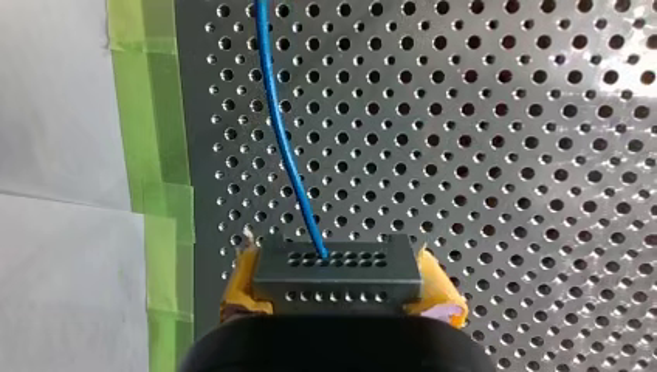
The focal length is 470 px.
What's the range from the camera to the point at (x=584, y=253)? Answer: Maybe 308 millimetres.
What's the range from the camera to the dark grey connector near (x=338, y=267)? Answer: Maybe 113 millimetres.
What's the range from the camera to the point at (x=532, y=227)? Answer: Maybe 309 millimetres.
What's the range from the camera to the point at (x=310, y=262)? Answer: Maybe 115 millimetres.
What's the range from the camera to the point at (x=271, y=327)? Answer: Maybe 81 millimetres.
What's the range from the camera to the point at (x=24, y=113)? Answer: Maybe 358 millimetres.
